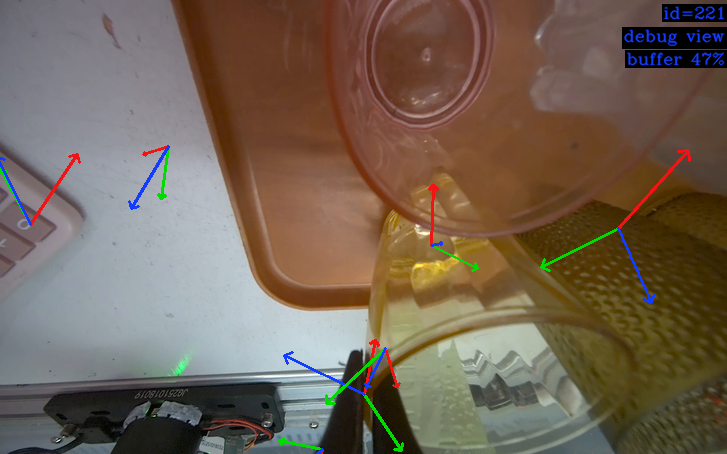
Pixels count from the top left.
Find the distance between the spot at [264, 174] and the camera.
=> 13.4 cm.
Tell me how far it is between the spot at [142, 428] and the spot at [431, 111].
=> 31.2 cm.
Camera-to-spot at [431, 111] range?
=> 12.2 cm.
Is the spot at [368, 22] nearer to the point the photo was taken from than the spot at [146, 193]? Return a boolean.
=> True
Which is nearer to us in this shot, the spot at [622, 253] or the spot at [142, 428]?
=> The spot at [622, 253].
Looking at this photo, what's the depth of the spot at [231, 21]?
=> 10.2 cm.
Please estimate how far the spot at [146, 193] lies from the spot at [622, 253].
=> 22.6 cm.
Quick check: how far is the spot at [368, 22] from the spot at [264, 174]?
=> 8.1 cm.
